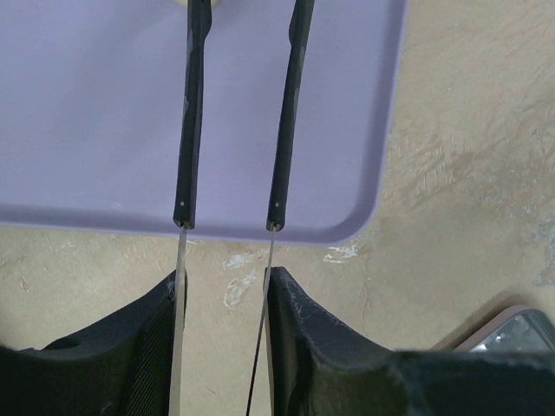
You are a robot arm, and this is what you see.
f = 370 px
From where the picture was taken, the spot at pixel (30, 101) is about 204 mm away.
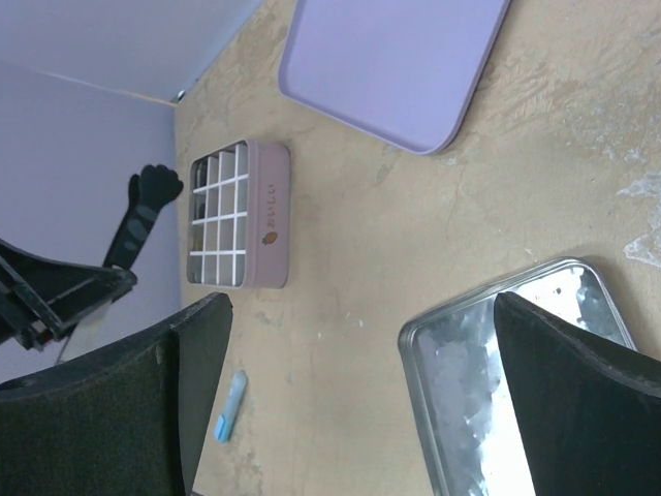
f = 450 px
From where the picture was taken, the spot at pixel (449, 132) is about 365 mm away.
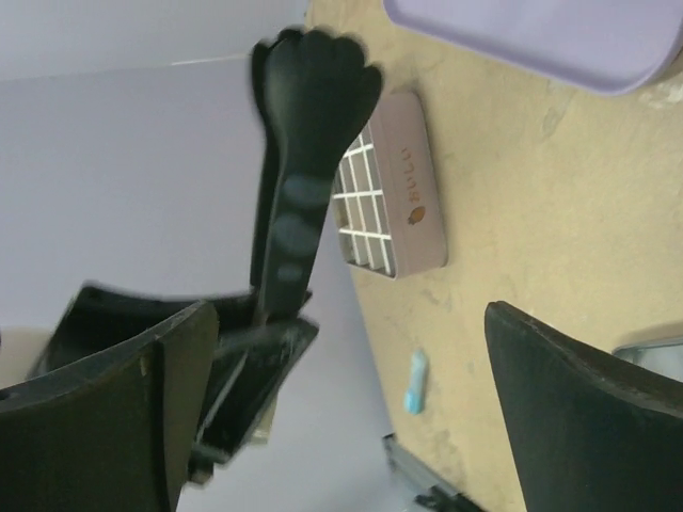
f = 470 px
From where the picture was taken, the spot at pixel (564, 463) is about 91 mm away.
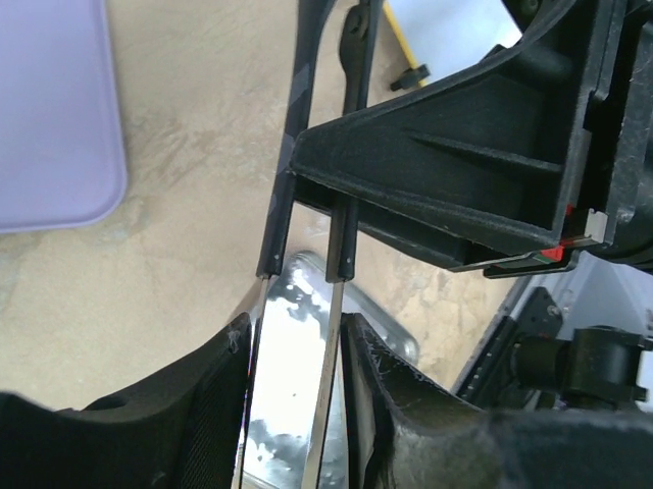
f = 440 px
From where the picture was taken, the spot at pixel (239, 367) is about 114 mm away.
